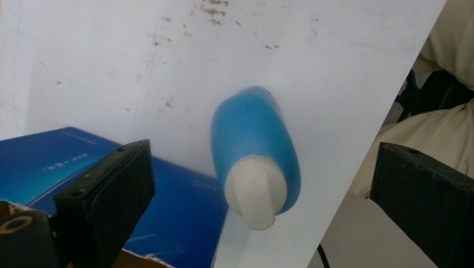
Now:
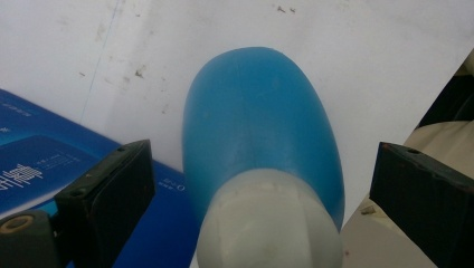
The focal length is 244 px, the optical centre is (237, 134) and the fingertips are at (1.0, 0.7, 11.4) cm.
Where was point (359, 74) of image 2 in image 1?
[333, 86]
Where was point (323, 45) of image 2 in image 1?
[303, 68]
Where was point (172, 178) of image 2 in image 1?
[201, 179]
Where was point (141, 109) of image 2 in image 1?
[172, 130]
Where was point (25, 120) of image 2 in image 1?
[93, 146]
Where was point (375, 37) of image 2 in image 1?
[340, 58]
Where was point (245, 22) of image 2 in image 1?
[243, 59]
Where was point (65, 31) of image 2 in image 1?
[114, 80]
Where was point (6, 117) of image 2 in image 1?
[82, 146]
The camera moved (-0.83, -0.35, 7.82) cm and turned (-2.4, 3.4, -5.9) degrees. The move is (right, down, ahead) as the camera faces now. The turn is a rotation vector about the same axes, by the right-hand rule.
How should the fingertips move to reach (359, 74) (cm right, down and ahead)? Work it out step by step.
In image 1: (333, 86)
Lens distortion: small
Corrected for the turn = (333, 86) rotated by (2.4, -3.4, 5.9) degrees = (322, 86)
Shift in x = 322 − 359 = -37 px
Pixels from centre = 322 − 237 = 85 px
Depth = (focal length × move right − pixels from centre × move ahead) ÷ shift = (244 × (-0.83) − 85 × 7.82) ÷ (-37) = (-202.52 − 664.7) ÷ (-37) = -867.22 ÷ (-37) = 23.4 cm
Right of the camera ≈ 11.8 cm
Down from the camera ≈ -5.9 cm
Offset = (right, down, depth) − fingertips = (11.8, -5.9, 23.4) − (1.0, 0.7, 11.4) = (10.8, -6.6, 12.0) cm
Between the fingers? no
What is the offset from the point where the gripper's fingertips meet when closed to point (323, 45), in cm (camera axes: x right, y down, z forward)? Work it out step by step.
In image 1: (303, 68)
Lens distortion: small
Corrected for the turn = (303, 68) rotated by (2.4, -3.4, 5.9) degrees = (295, 64)
Shift in x = 295 − 323 = -28 px
Pixels from centre = 295 − 237 = 58 px
Depth = (focal length × move right − pixels from centre × move ahead) ÷ shift = (244 × (-0.83) − 58 × 7.82) ÷ (-28) = (-202.52 − 453.56) ÷ (-28) = -656.08 ÷ (-28) = 23.4 cm
Right of the camera ≈ 8.4 cm
Down from the camera ≈ -8.7 cm
Offset = (right, down, depth) − fingertips = (8.4, -8.7, 23.4) − (1.0, 0.7, 11.4) = (7.4, -9.4, 12.0) cm
Between the fingers? no
